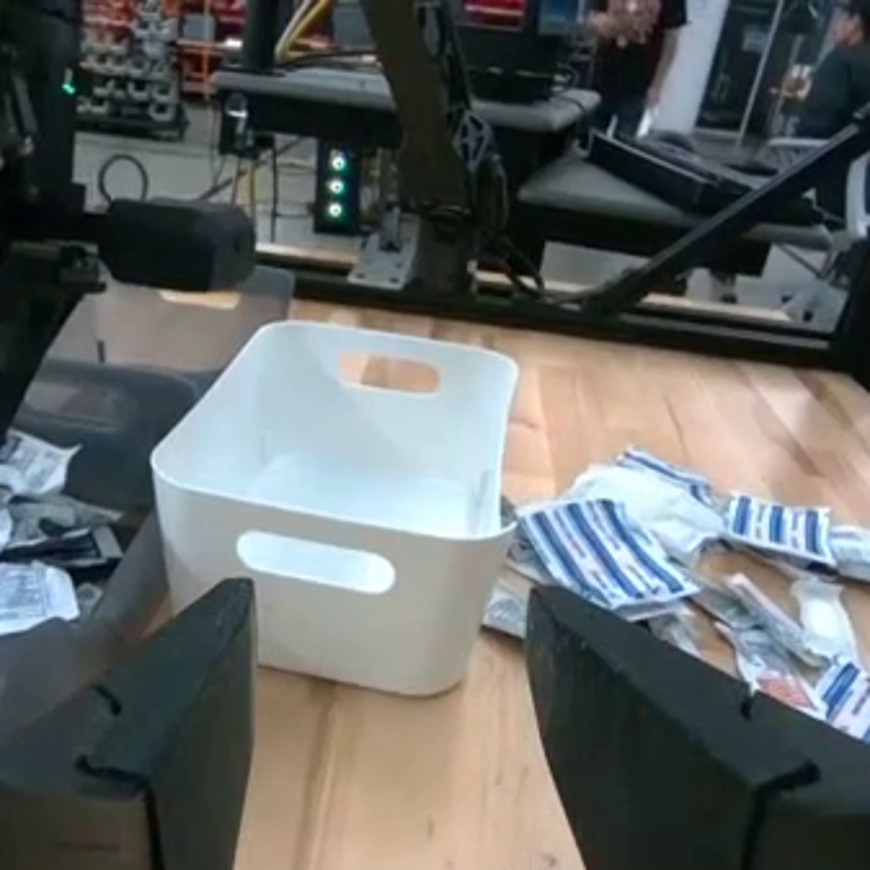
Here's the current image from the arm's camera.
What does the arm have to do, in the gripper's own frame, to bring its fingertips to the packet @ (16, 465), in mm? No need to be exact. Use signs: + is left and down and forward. [141, 62, 234]
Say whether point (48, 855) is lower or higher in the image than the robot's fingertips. lower
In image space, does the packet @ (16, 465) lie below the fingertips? no
